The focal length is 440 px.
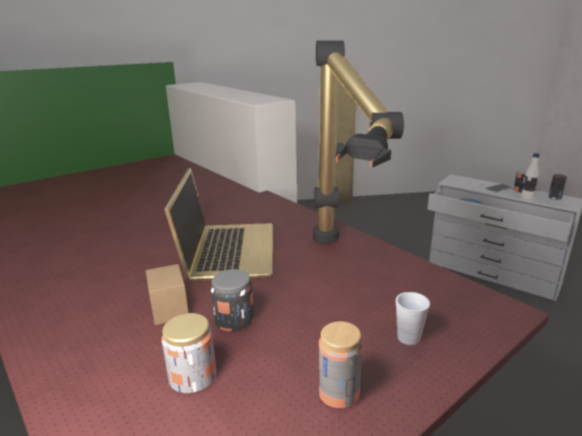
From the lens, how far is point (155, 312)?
0.986 m

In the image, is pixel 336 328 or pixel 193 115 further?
pixel 193 115

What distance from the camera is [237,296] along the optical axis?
0.929 metres

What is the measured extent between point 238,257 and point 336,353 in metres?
0.581

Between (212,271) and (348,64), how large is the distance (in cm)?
62.8

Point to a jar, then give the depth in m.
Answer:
(232,300), 0.929 m

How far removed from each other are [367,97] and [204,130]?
1.101 m

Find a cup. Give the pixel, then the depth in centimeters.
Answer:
[410, 318], 87.3 centimeters

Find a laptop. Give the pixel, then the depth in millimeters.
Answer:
[215, 241], 1342 millimeters

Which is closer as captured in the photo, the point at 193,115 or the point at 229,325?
the point at 229,325

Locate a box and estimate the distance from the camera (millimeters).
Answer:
(166,293), 979 millimeters

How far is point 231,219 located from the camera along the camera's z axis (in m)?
1.520

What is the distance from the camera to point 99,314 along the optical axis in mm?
1042

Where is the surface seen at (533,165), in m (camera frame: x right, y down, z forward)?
(1.220, -0.264, 2.167)

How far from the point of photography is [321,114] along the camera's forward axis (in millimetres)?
1178

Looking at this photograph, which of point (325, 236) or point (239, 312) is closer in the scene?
point (239, 312)

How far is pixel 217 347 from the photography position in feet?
3.029

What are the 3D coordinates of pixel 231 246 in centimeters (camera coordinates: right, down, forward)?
(-17.3, 8.4, 130.7)

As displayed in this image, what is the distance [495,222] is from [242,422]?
71.96 inches

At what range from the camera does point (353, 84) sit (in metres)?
1.051

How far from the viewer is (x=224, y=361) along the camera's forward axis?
885 millimetres
